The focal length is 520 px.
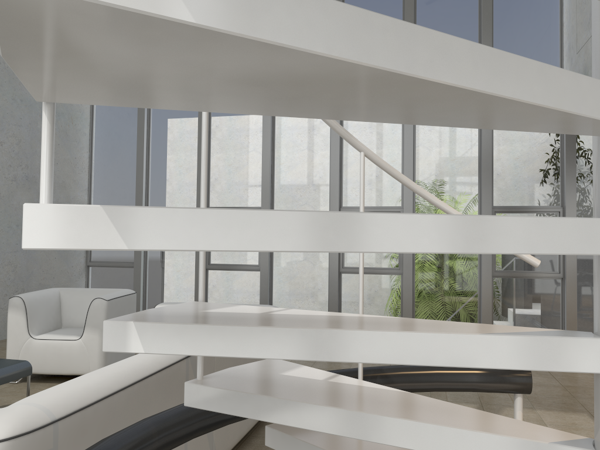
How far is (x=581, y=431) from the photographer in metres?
3.25

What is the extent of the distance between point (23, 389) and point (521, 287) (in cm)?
524

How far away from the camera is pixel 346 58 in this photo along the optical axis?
0.53 meters

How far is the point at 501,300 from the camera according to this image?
20.3 ft

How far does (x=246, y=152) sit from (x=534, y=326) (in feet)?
13.7

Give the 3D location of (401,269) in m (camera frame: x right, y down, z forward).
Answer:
(1.25, 0.56, 6.43)

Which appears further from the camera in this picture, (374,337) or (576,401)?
(576,401)

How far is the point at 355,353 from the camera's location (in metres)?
0.93

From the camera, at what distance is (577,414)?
3.58m

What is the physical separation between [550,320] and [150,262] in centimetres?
519

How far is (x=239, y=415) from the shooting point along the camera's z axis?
48.4 inches

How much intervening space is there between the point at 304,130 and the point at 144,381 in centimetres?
535

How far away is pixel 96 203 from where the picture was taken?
748cm

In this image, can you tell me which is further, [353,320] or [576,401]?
[576,401]

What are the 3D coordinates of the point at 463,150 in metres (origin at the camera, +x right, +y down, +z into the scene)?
(2.00, -0.91, 6.35)

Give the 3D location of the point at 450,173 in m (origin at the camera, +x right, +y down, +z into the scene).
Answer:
(1.85, -0.64, 6.37)

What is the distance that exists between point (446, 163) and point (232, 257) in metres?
3.02

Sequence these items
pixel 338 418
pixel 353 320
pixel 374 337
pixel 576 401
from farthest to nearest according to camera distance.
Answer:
pixel 576 401 > pixel 338 418 > pixel 353 320 > pixel 374 337

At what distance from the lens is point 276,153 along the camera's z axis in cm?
689

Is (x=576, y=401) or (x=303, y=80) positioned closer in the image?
(x=303, y=80)

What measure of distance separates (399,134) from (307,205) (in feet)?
4.81

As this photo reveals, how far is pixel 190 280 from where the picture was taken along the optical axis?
7106 millimetres

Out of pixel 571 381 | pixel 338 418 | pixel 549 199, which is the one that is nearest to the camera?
pixel 338 418
